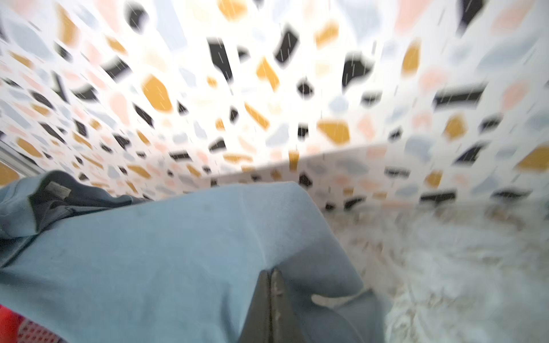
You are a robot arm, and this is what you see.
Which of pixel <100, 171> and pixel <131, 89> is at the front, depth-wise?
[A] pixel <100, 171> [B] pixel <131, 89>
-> [B] pixel <131, 89>
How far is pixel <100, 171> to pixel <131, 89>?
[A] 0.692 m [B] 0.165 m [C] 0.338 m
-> [C] 0.338 m
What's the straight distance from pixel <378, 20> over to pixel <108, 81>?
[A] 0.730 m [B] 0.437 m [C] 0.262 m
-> [B] 0.437 m
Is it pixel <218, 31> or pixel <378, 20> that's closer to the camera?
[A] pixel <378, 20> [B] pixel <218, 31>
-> [A] pixel <378, 20>
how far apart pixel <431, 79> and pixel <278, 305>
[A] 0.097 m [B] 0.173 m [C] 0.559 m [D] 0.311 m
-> [D] 0.311 m
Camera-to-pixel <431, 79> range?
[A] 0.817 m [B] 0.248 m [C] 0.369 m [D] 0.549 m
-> [B] 0.248 m
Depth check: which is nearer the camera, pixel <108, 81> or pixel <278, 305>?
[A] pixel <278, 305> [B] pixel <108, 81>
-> [A] pixel <278, 305>
